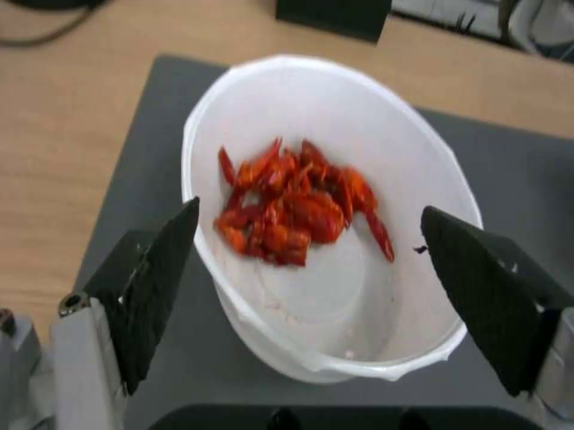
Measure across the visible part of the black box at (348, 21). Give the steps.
Real span ≈ 17.5 cm
Edge pixels: (288, 21), (384, 21)
Apparent span = 384 - 288 = 96 px
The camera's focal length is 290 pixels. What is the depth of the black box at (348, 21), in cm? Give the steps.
Distance = focal length × real span / apparent span = 290 × 17.5 / 96 = 52.9 cm
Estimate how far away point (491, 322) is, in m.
0.088
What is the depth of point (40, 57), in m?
0.379
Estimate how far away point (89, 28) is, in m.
0.433
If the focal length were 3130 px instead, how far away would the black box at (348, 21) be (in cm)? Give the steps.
Distance = focal length × real span / apparent span = 3130 × 17.5 / 96 = 570.6 cm
